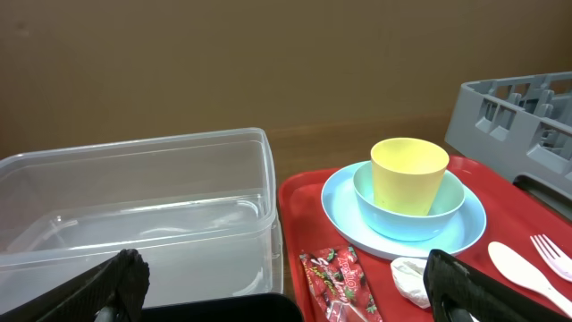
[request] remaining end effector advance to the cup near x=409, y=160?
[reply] About 9 in
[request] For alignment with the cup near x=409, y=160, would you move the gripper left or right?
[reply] Right
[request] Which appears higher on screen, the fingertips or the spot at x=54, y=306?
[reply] The fingertips
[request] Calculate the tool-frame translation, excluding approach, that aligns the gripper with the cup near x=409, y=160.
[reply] Right 5 in; down 3 in
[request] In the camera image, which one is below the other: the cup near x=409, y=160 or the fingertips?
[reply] The fingertips
